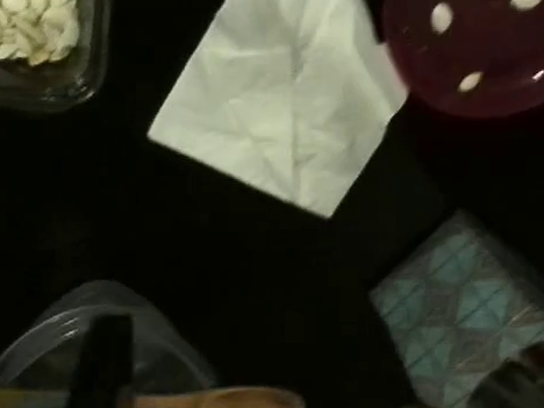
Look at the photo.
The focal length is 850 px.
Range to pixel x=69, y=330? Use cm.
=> 59.7 centimetres.
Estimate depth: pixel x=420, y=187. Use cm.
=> 69.8 centimetres.
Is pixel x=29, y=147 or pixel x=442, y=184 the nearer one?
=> Pixel x=29, y=147.
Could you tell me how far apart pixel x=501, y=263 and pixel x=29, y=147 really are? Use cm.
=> 36.1 centimetres.
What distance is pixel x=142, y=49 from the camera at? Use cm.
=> 58.9 centimetres.
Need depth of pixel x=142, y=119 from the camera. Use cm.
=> 61.7 centimetres.
